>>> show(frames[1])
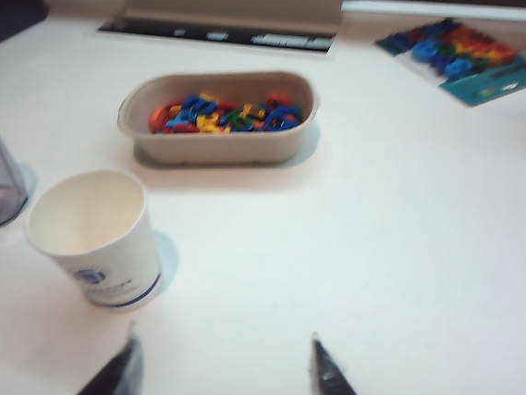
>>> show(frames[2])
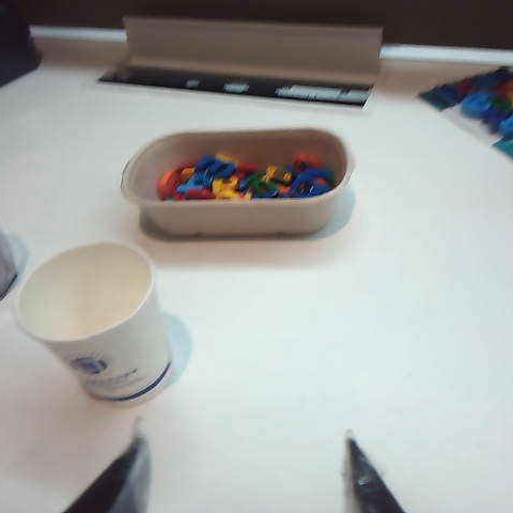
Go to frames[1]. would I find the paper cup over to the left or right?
left
